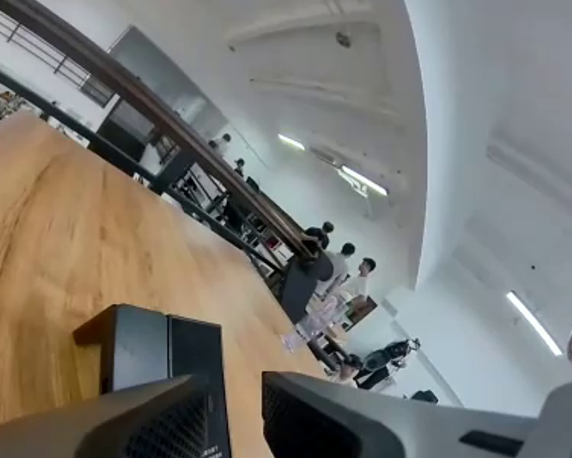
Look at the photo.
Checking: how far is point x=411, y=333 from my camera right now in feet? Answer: 13.3 ft
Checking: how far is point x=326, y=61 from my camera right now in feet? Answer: 11.4 ft
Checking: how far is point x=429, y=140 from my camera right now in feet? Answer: 5.1 ft
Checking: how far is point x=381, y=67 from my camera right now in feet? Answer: 9.3 ft
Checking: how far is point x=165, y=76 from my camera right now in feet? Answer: 15.7 ft
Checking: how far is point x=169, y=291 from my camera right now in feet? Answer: 1.1 ft
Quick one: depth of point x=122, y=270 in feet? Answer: 0.9 ft
